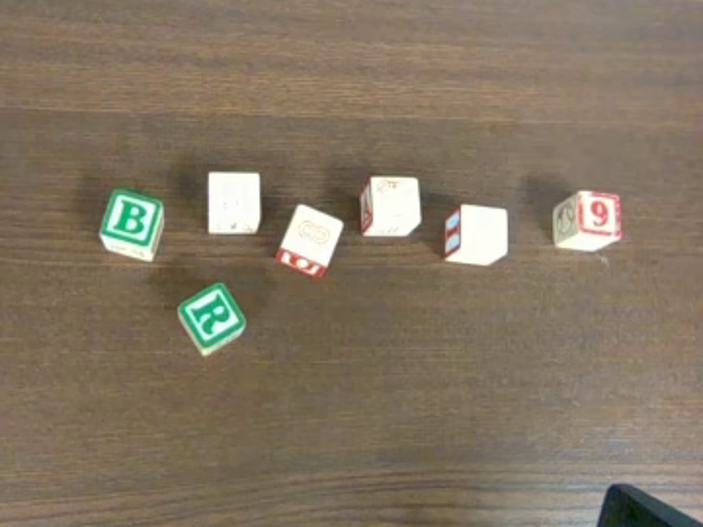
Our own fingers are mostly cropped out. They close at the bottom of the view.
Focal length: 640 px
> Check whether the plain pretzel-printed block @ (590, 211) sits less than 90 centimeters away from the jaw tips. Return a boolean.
true
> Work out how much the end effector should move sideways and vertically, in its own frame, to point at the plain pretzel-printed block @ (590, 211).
19.6 centimeters right and 5.8 centimeters down
